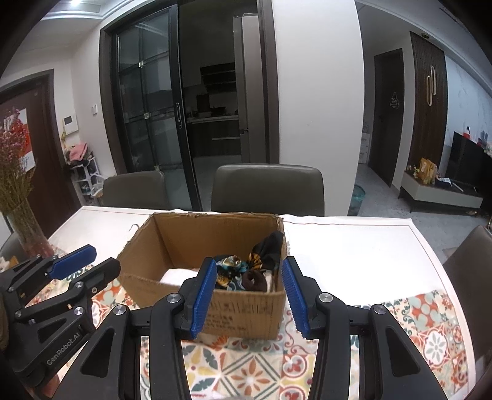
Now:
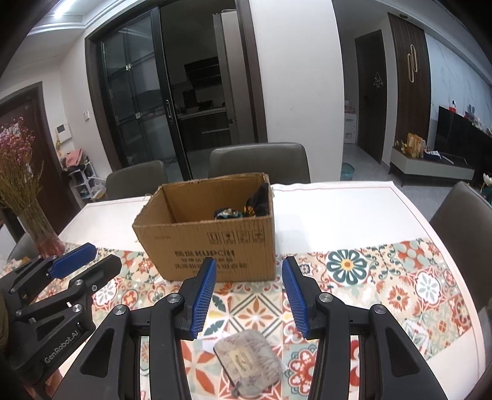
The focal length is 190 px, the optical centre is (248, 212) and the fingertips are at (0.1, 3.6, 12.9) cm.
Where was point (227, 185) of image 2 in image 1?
[231, 224]
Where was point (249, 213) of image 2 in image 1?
[254, 262]
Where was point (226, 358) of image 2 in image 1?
out of view
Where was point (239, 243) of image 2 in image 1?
[240, 312]
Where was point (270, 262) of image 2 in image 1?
[274, 328]
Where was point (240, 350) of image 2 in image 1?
out of view
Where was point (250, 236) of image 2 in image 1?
[254, 309]
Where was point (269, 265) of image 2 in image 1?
[273, 331]
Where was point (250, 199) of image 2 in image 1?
[257, 246]
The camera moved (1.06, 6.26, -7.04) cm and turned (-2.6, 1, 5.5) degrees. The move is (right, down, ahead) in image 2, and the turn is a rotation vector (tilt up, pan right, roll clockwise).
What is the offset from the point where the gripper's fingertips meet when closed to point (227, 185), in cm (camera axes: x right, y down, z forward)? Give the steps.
Same point in image 1: (231, 224)
Lens distortion: small
With the camera's turn undone = (231, 224) rotated by (2.6, -1, -5.5) degrees = (229, 217)
Parallax in y = 217 - 185 = 32 px
Pixels from centre = 217 - 212 = 5 px
Depth = (focal length · move down - pixels from centre · move ahead) / parallax = (190 · 6.26 - 5 · (-7.04)) / 32 = (1189.4 - (-35.2)) / 32 = 1224.6 / 32 = 38.3 cm
Right of the camera = (x - centre x) · depth / focal length = (227 - 248) · 38.3 / 190 = -4.2 cm
Down from the camera = (y - centre y) · depth / focal length = (185 - 212) · 38.3 / 190 = -5.4 cm
Offset = (right, down, depth) - fingertips = (-4.2, -5.4, 38.3) - (0.1, 3.6, 12.9) = (-4.3, -9.0, 25.4) cm
Between the fingers? no
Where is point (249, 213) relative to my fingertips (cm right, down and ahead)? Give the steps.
Same point in image 1: (254, 262)
Lens distortion: small
With the camera's turn undone = (254, 262) rotated by (2.6, -1, -5.5) degrees = (255, 252)
Parallax in y = 252 - 213 = 39 px
Pixels from centre = 252 - 212 = 40 px
Depth = (focal length · move down - pixels from centre · move ahead) / parallax = (190 · 6.26 - 40 · (-7.04)) / 39 = (1189.4 - (-281.6)) / 39 = 1471 / 39 = 37.7 cm
Right of the camera ≈ 0.0 cm
Down from the camera ≈ 0.3 cm
Offset = (right, down, depth) - fingertips = (0.0, 0.3, 37.7) - (0.1, 3.6, 12.9) = (-0.1, -3.3, 24.8) cm
Between the fingers? no
